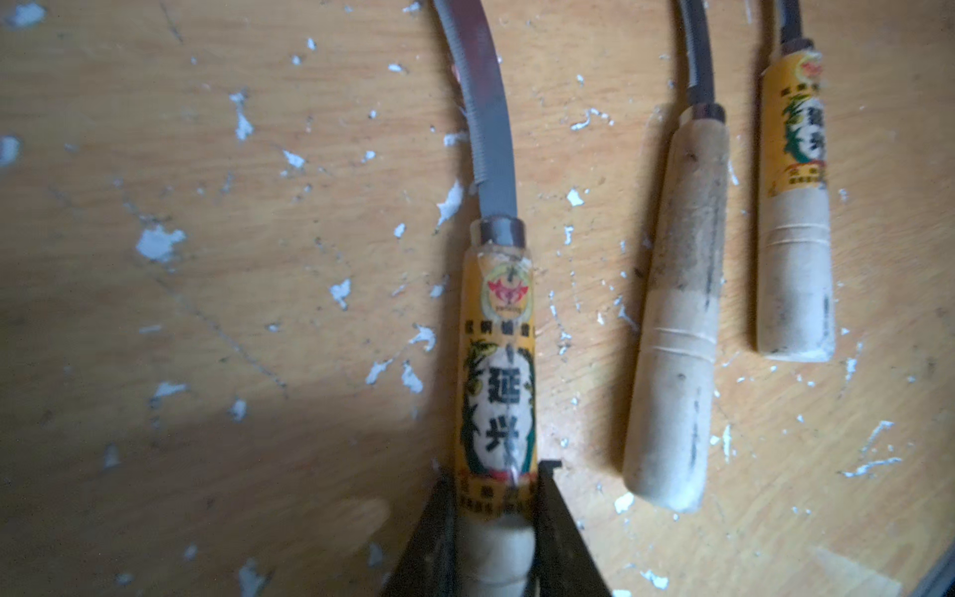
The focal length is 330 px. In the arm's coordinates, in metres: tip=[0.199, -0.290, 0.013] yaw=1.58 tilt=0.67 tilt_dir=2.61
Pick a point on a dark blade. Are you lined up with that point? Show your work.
Dark blade: at (472, 48)
Where the gripper would land if lowered straight down: (489, 491)
Offset right in the image ≈ -0.007 m
Offset up in the image ≈ 0.118 m
Image right, in the arm's axes = (cos(yaw), sin(yaw)) = (cos(1.58), sin(1.58)) = (-0.009, 1.000)
Image up, in the arm's axes = (-sin(yaw), cos(yaw)) = (-1.000, -0.009)
Move = offset right * image right + offset up * image up = -0.007 * (-0.009, 1.000) + 0.118 * (-1.000, -0.009) = (-0.118, -0.008) m
Target = tip + move = (0.199, -0.290) + (-0.118, -0.008) = (0.081, -0.298) m
Distance to move = sqrt((-0.118)^2 + (-0.008)^2) = 0.118 m
Lined up (within 0.02 m)? 0.118 >= 0.02, so no
